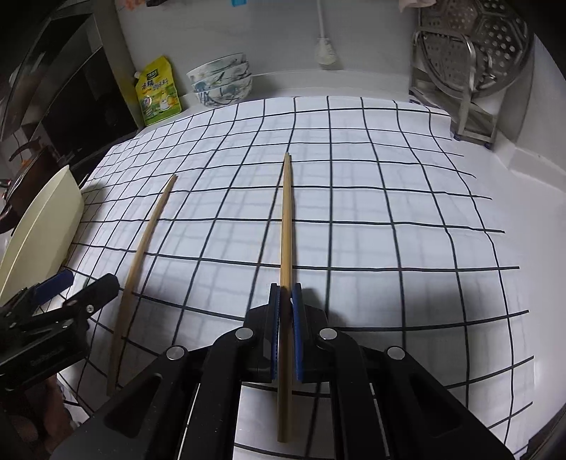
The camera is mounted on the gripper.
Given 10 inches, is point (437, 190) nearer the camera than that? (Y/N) Y.
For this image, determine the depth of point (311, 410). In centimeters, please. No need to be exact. 9 centimeters.
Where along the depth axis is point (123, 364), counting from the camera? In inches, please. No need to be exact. 4 inches.
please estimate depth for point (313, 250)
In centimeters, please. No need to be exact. 15 centimeters.
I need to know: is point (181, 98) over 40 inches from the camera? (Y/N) N.
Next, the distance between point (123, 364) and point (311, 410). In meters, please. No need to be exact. 0.13 meters.
